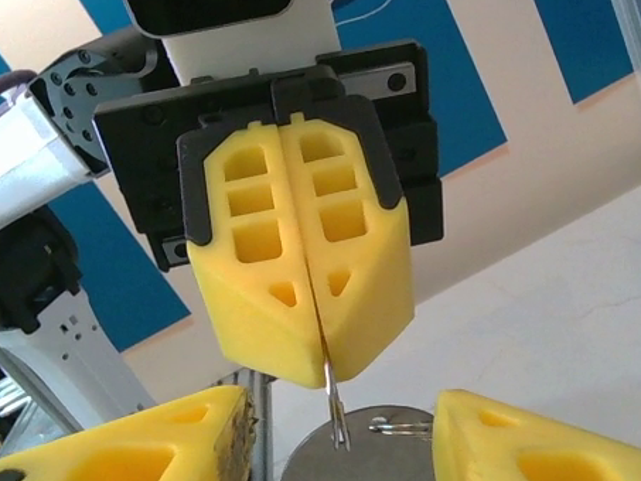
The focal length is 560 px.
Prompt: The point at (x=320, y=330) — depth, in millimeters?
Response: 111 mm

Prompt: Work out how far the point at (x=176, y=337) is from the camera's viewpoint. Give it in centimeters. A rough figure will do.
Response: 87 cm

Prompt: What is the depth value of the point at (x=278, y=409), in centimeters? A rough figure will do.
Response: 77 cm

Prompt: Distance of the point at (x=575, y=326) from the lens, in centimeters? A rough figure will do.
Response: 62 cm

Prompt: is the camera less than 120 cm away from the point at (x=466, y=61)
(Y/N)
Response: Y

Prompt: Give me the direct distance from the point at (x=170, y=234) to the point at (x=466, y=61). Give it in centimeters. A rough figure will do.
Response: 67 cm

